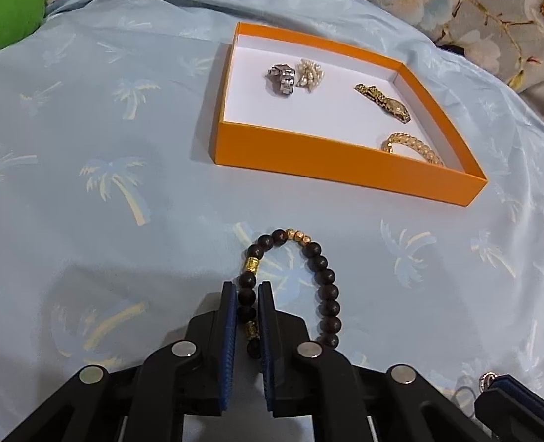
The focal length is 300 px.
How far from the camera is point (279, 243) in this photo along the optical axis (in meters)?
0.150

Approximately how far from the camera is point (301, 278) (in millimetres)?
144

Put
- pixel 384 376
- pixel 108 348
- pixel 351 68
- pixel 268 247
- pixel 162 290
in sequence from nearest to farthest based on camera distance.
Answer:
pixel 384 376
pixel 108 348
pixel 162 290
pixel 268 247
pixel 351 68

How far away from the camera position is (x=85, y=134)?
0.168m

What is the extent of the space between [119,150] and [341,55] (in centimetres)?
27.1

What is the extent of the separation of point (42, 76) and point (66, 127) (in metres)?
0.098

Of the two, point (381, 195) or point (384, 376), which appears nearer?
point (384, 376)

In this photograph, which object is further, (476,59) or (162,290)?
(476,59)

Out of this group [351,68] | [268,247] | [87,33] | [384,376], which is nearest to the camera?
[384,376]

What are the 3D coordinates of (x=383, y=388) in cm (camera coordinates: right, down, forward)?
(3.0, 4.4, 6.8)

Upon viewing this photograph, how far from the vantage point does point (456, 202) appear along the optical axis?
0.210 m

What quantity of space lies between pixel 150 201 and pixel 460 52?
63.4cm

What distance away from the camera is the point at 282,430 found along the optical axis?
3.86 inches

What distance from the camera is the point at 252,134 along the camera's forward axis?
0.161 m

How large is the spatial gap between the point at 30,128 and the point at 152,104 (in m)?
0.096

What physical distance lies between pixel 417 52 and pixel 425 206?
294 mm

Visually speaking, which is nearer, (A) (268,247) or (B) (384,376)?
(B) (384,376)

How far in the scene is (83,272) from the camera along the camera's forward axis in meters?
0.116

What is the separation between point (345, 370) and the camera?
0.231 ft

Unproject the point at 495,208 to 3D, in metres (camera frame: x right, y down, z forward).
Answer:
(0.212, -0.010, 0.229)

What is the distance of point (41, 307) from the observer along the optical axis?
0.100 meters

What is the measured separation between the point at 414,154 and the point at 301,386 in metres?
0.229

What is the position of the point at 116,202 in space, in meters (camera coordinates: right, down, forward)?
(-0.081, -0.009, 0.144)
